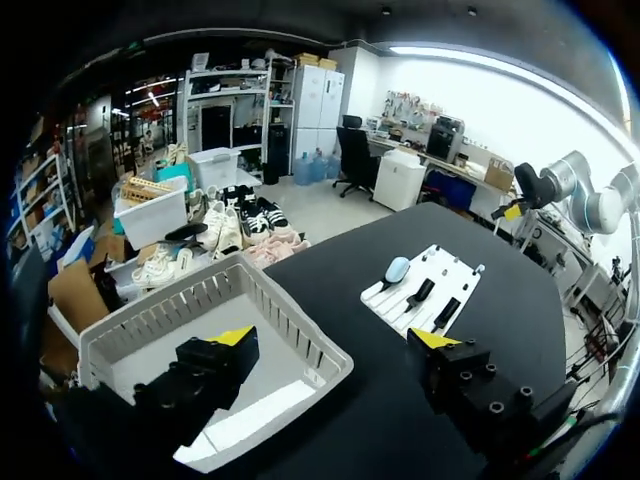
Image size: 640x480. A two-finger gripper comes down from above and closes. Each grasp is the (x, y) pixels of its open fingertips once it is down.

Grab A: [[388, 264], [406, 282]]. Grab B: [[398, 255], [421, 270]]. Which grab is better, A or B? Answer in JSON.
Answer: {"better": "A", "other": "misses"}

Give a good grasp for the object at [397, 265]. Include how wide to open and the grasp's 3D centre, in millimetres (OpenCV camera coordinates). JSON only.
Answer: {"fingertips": [[384, 265], [408, 282]], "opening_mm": 58, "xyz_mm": [112, 40, 374]}

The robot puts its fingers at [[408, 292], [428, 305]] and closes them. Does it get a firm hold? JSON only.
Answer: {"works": true}

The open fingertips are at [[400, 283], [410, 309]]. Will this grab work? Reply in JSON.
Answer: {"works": false, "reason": "finger_hits_object"}

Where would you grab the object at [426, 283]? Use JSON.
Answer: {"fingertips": [[407, 293], [426, 307]]}

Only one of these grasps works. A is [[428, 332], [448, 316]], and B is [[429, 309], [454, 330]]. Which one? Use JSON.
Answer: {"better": "B", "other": "finger_hits_object"}

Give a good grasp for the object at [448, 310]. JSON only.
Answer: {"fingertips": [[433, 312], [451, 327]]}

